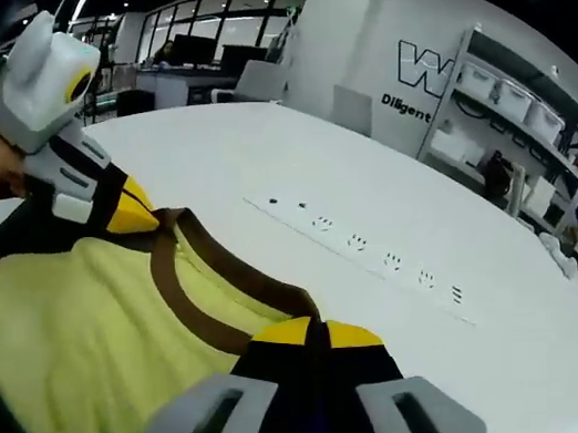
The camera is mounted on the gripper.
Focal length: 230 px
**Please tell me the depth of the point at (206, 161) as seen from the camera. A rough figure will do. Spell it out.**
Thirty-one centimetres.

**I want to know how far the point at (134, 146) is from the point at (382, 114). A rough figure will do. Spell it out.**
Two hundred thirty-one centimetres.

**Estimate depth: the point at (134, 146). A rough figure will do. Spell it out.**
Thirty centimetres.

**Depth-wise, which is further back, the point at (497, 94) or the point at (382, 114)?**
The point at (382, 114).

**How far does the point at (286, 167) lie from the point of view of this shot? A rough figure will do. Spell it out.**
Thirty-four centimetres.

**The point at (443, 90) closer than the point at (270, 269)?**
No.

